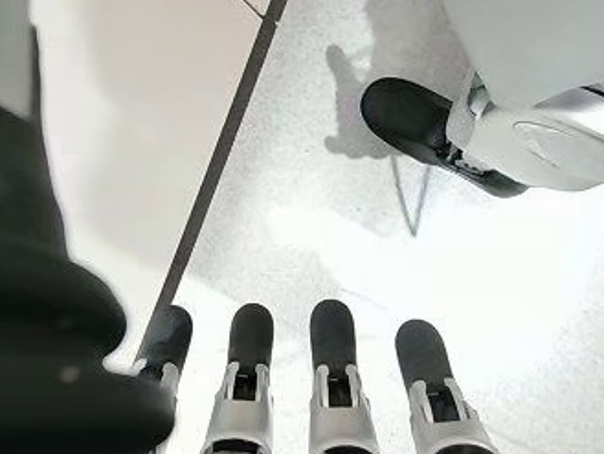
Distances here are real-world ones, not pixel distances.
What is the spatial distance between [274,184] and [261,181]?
1.5 centimetres

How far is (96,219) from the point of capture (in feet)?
1.411

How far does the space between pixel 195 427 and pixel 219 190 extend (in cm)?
27.2

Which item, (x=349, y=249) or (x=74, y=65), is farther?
(x=349, y=249)

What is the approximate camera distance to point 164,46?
417mm

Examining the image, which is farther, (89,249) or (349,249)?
(349,249)

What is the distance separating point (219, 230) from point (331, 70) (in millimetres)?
217

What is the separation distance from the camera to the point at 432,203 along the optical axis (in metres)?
0.618

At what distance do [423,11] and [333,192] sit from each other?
210 millimetres

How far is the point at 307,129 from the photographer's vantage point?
0.630m

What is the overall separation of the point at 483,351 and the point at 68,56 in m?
0.492

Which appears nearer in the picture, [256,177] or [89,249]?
[89,249]

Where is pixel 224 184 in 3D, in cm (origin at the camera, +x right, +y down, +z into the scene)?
(-8.7, -4.8, 64.4)

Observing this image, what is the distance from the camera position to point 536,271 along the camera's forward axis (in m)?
0.609

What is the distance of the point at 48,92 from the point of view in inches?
12.83

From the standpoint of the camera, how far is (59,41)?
0.317m

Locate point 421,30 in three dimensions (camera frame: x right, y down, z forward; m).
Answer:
(0.125, -0.207, 0.609)

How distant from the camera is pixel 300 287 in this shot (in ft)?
2.102

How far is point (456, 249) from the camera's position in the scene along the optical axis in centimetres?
61.7

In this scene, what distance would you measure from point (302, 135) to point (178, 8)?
243mm

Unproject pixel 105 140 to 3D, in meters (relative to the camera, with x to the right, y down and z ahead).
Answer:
(-0.139, -0.061, 0.399)
